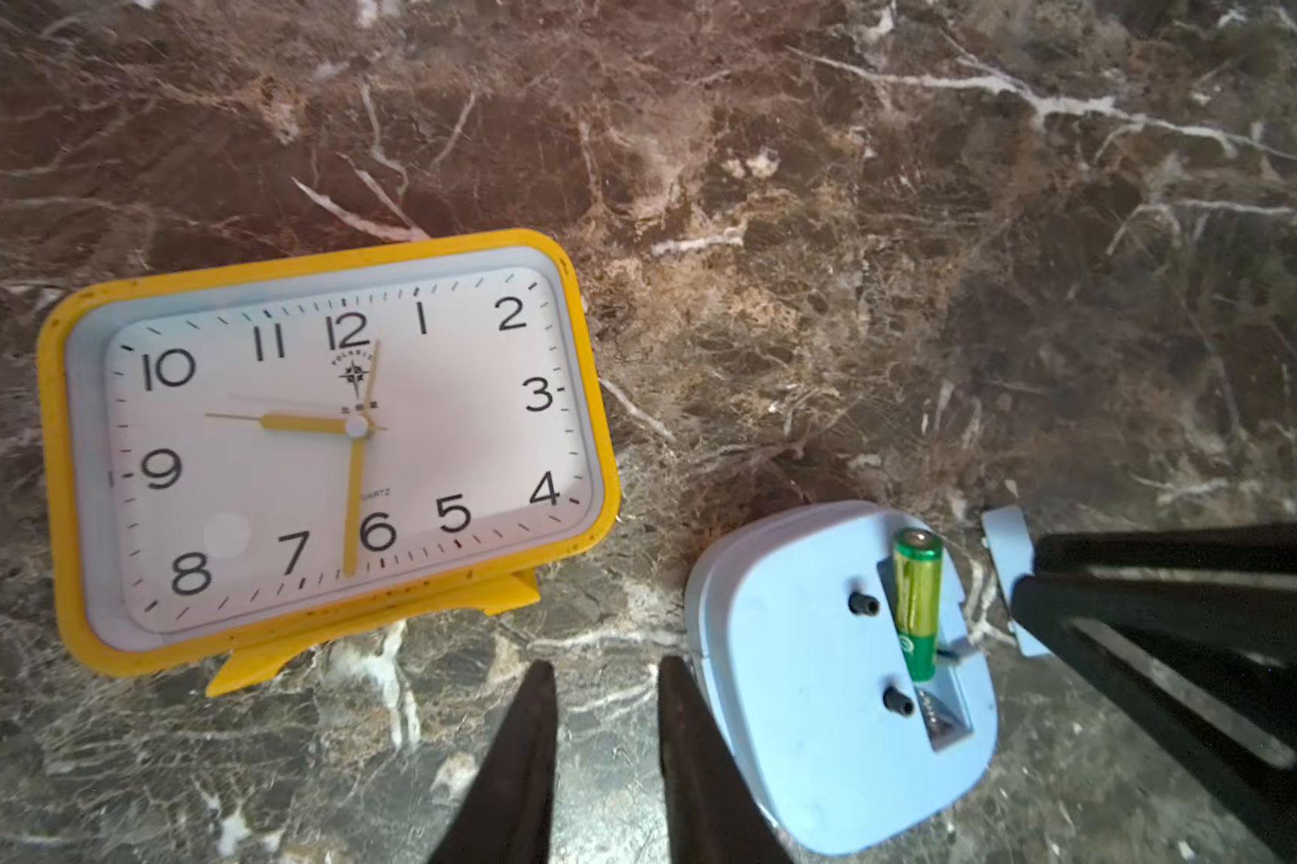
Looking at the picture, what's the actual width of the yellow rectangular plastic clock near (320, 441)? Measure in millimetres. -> about 100 mm
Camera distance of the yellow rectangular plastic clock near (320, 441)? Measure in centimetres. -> about 15.4 cm
